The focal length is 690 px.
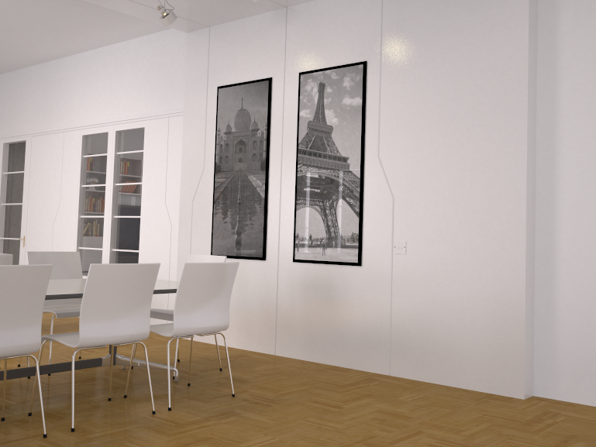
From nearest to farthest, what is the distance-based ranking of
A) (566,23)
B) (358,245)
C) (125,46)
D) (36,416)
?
(36,416) < (566,23) < (358,245) < (125,46)

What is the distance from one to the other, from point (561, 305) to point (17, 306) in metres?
3.56

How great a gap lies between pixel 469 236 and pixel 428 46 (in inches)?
62.8

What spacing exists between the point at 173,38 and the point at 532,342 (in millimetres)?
5303

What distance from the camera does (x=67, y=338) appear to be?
416 centimetres

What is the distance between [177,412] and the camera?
14.3 ft

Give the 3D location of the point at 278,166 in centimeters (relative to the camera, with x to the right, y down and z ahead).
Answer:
(-18, -54, 657)

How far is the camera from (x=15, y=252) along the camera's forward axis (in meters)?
11.0

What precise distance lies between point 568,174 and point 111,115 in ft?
19.4

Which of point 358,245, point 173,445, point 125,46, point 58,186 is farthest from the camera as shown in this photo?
point 58,186

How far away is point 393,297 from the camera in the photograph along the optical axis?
18.5 ft

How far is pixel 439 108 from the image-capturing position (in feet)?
17.8

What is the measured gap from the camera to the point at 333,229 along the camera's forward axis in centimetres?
607

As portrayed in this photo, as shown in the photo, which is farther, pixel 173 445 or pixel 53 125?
pixel 53 125

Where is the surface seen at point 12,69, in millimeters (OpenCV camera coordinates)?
(-4273, -2318, 10448)

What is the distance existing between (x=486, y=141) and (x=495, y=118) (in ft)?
0.59

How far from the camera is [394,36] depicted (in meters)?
5.72

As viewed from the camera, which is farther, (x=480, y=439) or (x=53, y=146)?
(x=53, y=146)

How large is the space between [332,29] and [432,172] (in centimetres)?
173

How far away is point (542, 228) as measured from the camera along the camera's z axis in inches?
196

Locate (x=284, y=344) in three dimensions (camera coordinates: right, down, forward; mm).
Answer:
(-126, 1119, 6437)

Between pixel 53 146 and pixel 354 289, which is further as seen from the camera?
pixel 53 146

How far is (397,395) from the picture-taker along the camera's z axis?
16.2 feet
